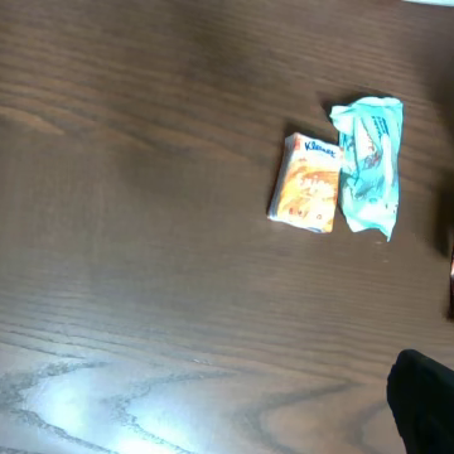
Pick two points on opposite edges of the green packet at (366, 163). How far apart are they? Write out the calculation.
Physical size ≈ 11.0 cm
Edges: (366, 97), (366, 228)
Size in pixels = 228 - 97 = 131 px
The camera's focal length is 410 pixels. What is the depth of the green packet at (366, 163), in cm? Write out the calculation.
Depth = focal length * physical size / size in pixels = 410 * 11.0 / 131 = 34.4 cm
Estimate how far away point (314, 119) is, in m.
0.372
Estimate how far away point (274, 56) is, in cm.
37.0
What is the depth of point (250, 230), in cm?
35.8
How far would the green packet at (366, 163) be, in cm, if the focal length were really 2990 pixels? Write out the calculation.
Depth = focal length * physical size / size in pixels = 2990 * 11.0 / 131 = 251.1 cm
